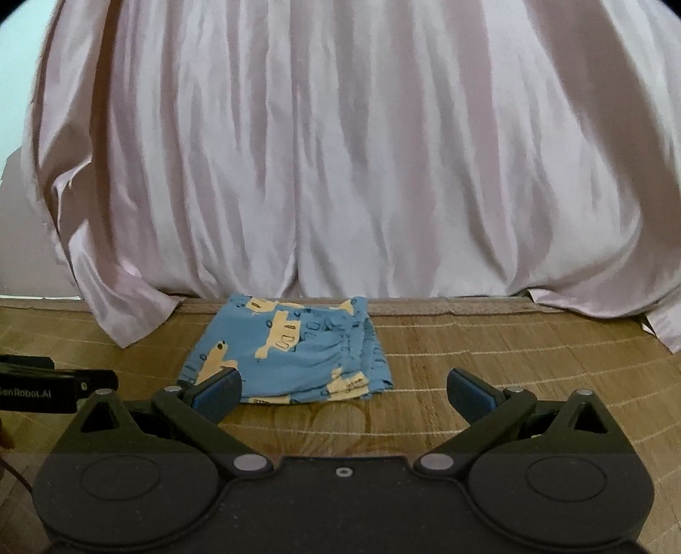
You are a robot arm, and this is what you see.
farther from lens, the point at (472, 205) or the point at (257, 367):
The point at (472, 205)
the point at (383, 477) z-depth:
53 mm
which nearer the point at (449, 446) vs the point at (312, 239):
The point at (449, 446)
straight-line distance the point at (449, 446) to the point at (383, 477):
16 mm
